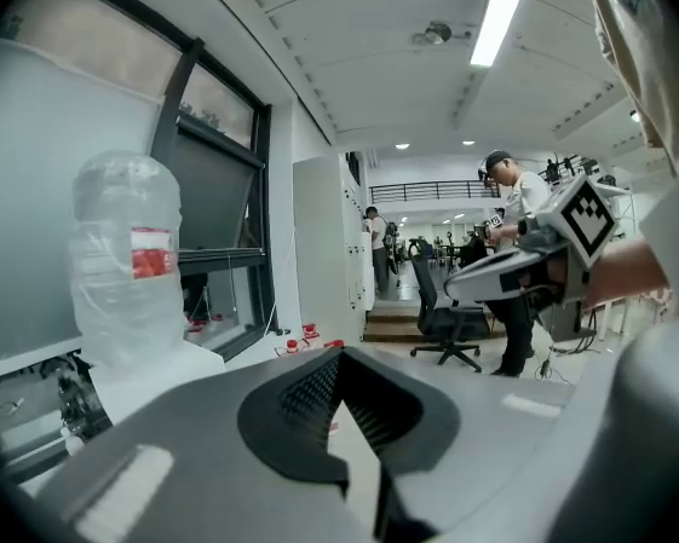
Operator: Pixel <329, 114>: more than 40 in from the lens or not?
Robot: Yes
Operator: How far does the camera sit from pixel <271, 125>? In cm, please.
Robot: In camera coordinates, pixel <271, 125> has a depth of 131.9 cm.
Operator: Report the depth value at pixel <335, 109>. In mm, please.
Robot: The range from the camera to pixel <335, 109> is 1798 mm.
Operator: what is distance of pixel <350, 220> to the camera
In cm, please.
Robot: The estimated depth of pixel <350, 220> from the camera is 146.5 cm.
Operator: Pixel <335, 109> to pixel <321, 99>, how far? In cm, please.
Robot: Pixel <335, 109> and pixel <321, 99> sit about 26.1 cm from each other.
